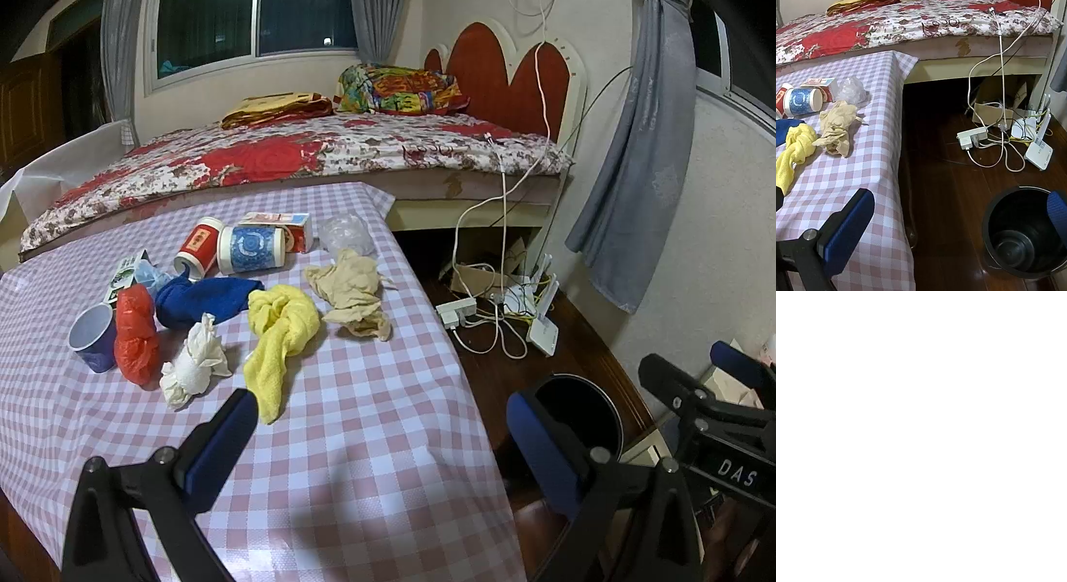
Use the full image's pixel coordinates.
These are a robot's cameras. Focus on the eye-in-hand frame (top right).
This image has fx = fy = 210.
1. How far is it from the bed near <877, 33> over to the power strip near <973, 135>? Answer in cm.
My estimate is 57.3 cm.
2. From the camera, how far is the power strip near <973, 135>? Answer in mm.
876 mm from the camera.
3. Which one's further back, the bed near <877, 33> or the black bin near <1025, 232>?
The bed is the more distant one.
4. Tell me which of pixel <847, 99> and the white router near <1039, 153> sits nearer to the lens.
Pixel <847, 99> is the nearer one.
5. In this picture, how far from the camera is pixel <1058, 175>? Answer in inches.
That's 29.1 in.
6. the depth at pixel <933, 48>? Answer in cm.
Maybe 70.5 cm.
